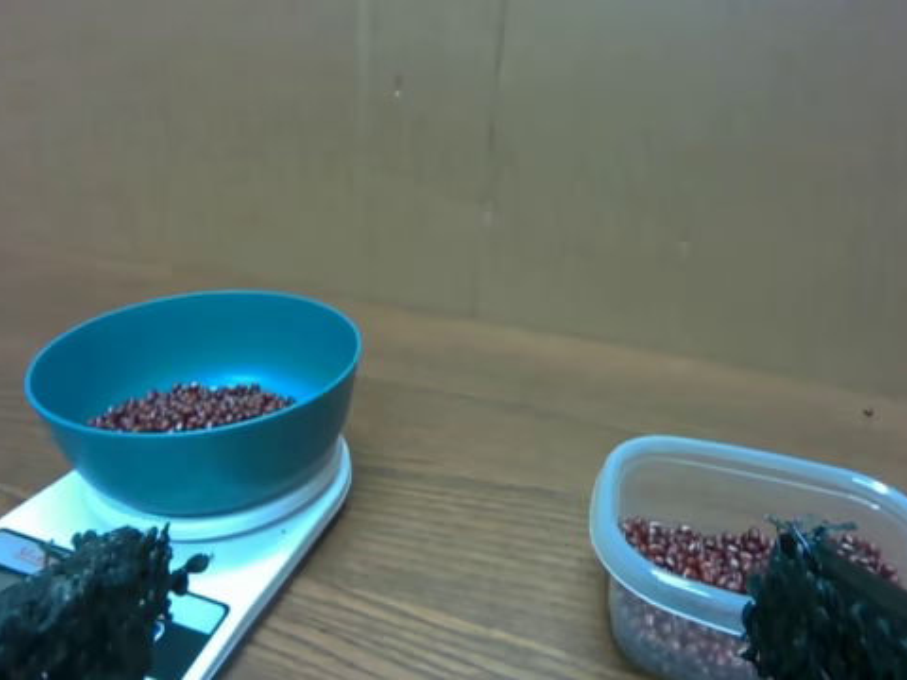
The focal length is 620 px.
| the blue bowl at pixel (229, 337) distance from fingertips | 355 mm |
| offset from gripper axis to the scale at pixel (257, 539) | left by 111 mm; down by 157 mm |
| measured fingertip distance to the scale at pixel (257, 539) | 259 mm |
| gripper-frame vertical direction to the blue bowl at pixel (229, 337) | down |
